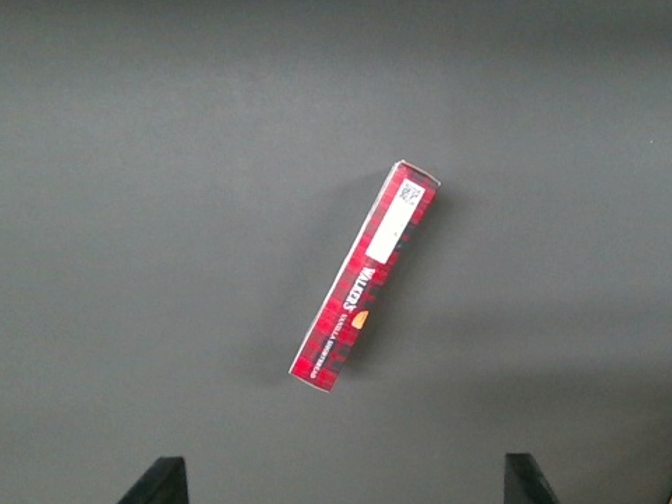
(1) Based on this photo, what's the distance between the spot at <86, 412> and the spot at <343, 55> (cm)?
Solution: 46.1
(2) What's the z-distance of the spot at <37, 336> from the camera (cm)?
Solution: 59.2
(3) Tell me the distance between the camera and the spot at <343, 55>. I need it in cm.
Solution: 54.4
